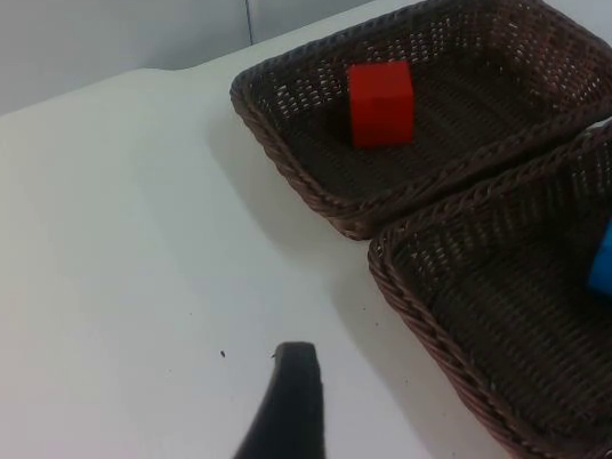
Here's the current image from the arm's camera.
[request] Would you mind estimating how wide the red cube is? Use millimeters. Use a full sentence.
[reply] To grasp the red cube, the gripper must open about 48mm.
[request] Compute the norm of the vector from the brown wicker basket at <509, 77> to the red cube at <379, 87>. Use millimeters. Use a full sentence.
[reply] The direct distance between the brown wicker basket at <509, 77> and the red cube at <379, 87> works out to 151mm.
